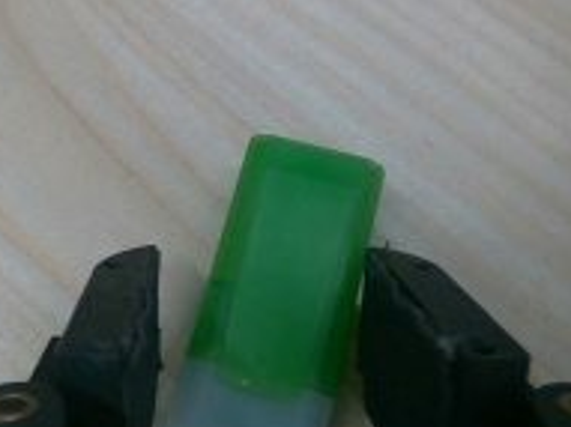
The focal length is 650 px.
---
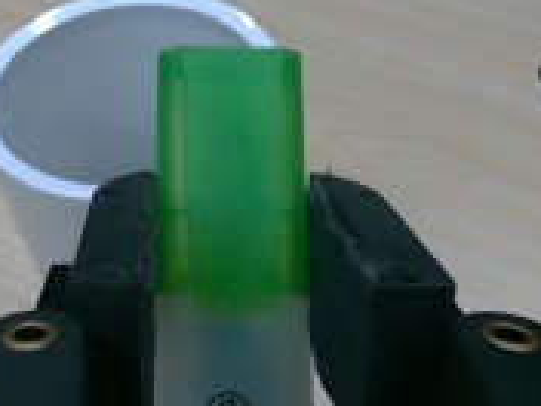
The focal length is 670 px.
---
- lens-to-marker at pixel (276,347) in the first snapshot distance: 0.099 meters
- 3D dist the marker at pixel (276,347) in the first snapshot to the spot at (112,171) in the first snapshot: 0.047 meters
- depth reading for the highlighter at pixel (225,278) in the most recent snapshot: 0.091 meters
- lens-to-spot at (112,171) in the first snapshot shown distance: 0.120 meters
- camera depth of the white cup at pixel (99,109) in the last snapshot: 0.221 meters
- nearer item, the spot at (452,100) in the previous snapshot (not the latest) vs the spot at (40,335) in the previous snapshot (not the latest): the spot at (40,335) in the previous snapshot (not the latest)
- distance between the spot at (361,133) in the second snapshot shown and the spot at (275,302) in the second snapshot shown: 0.220 meters
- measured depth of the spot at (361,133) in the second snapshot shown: 0.304 meters
